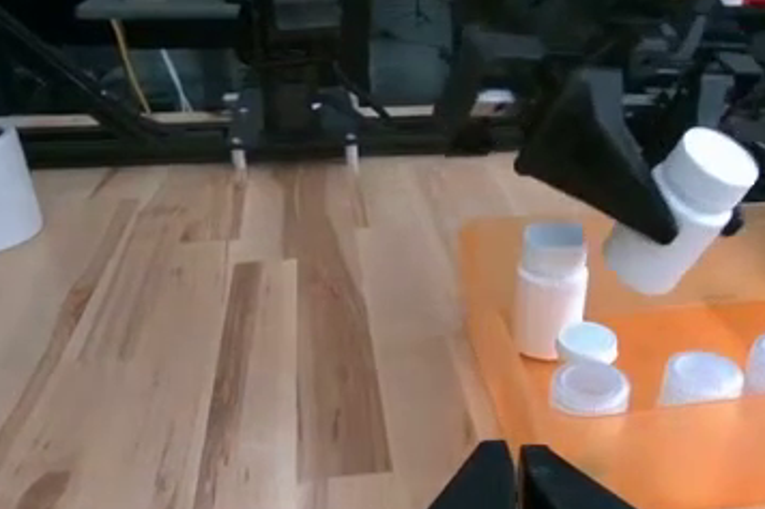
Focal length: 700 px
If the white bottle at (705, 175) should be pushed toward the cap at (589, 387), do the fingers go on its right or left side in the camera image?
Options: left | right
right

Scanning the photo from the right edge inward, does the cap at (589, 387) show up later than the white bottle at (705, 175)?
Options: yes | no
yes

